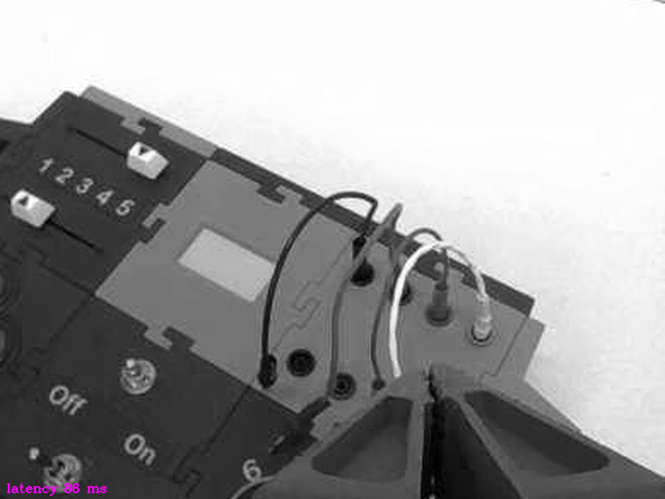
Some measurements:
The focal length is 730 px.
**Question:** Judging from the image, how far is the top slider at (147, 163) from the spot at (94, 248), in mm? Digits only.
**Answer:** 55

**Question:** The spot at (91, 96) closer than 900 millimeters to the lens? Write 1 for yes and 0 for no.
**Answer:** 1

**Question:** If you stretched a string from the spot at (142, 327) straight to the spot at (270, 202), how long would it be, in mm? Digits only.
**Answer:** 94

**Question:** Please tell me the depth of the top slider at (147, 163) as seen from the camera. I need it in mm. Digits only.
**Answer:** 412

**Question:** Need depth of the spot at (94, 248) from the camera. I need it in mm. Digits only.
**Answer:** 397

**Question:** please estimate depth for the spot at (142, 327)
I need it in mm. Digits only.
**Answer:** 371

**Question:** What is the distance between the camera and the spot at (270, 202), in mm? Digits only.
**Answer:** 402

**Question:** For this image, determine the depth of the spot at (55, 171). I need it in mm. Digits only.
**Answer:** 425

